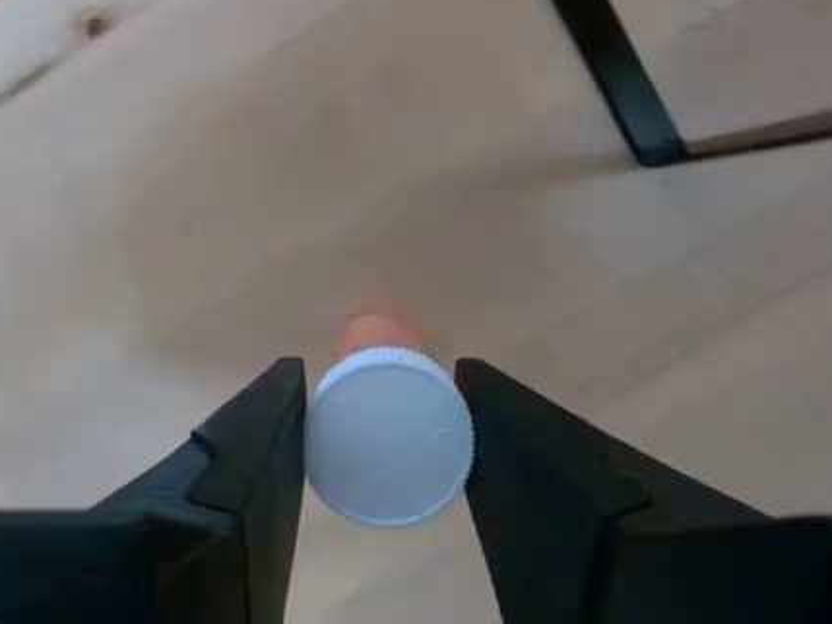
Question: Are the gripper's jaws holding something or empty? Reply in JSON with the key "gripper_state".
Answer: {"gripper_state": "holding something"}

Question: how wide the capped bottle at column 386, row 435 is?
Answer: 0.025 m

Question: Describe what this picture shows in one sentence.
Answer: Two dark gripper jaws hold an orange bottle with a round, ridged white cap above a pale wooden surface, with part of a black frame-like object at the upper right.

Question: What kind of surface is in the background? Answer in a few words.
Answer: A pale wooden surface

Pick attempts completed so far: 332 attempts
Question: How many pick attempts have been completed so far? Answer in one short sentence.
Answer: So far, 332 pick attempts have been completed.

